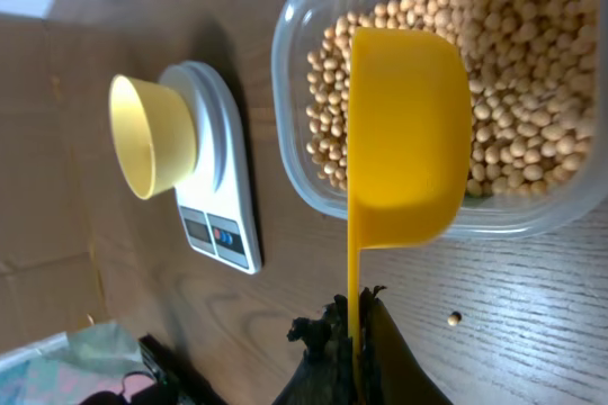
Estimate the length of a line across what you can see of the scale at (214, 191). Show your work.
Actual size: about 21.8 cm
Opposite edges: (194, 62), (224, 262)
Size in the image = sqrt((224 - 194)^2 + (262 - 62)^2) = 202 px
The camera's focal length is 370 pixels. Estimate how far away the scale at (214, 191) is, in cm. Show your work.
Depth = focal length * actual size / size in the image = 370 * 21.8 / 202 = 39.9 cm
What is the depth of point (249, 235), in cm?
37.0
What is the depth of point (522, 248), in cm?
19.8
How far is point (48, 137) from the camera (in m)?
0.94
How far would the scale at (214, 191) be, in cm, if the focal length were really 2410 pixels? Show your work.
Depth = focal length * actual size / size in the image = 2410 * 21.8 / 202 = 260.1 cm
